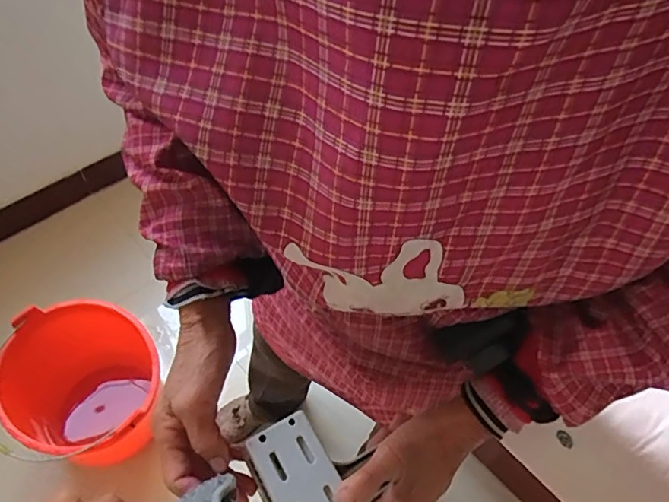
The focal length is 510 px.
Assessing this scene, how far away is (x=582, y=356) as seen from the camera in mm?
345

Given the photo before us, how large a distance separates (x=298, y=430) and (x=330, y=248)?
221mm

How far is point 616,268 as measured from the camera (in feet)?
0.812

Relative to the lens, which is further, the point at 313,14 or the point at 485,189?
the point at 485,189

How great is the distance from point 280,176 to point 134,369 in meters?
1.270

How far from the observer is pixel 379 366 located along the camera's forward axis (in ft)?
1.770

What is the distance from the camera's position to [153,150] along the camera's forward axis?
387 millimetres

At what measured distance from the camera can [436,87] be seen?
15.8 centimetres

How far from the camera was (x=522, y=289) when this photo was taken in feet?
0.865

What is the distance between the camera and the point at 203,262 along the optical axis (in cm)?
39.3

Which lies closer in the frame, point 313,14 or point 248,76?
point 313,14

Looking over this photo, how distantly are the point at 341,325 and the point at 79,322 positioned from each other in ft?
3.041

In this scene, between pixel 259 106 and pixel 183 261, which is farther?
pixel 183 261

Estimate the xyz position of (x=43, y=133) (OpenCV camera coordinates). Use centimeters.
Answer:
(-90.9, -36.7, 154.4)

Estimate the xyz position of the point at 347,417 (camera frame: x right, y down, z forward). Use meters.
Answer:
(0.028, 0.362, 1.101)

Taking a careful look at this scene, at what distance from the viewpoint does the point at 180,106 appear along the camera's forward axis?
21.2cm

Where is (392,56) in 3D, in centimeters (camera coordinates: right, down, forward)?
(1.8, -6.0, 15.7)

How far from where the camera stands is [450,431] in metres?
0.405

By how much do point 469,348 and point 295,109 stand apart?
0.920 feet

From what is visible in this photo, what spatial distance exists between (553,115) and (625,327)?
0.238m

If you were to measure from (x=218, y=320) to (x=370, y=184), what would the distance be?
0.800 ft

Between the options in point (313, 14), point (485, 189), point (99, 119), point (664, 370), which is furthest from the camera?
point (99, 119)

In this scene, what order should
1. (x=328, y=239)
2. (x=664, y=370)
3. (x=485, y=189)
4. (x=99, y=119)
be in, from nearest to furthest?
(x=485, y=189), (x=328, y=239), (x=664, y=370), (x=99, y=119)
